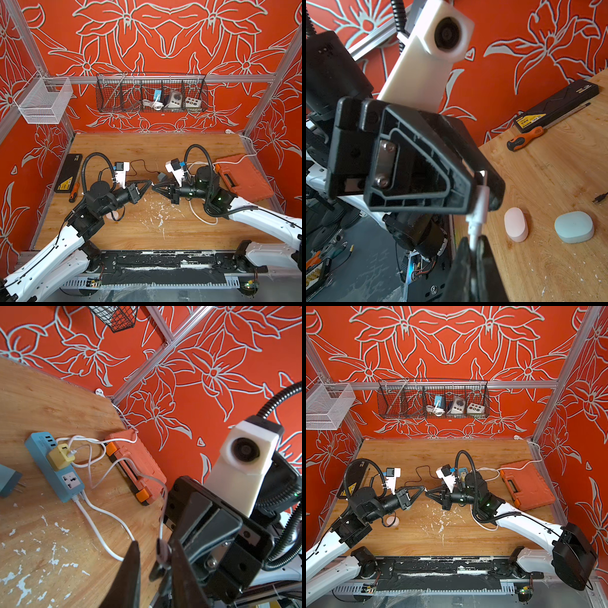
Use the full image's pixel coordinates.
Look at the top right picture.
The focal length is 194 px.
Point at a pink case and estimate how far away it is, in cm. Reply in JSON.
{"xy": [516, 224], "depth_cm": 37.3}
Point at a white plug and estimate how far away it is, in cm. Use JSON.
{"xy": [478, 217], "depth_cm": 9.3}
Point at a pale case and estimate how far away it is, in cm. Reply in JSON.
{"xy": [574, 227], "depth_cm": 32.1}
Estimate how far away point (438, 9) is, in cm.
12.3
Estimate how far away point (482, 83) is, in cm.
64.6
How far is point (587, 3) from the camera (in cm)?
60.4
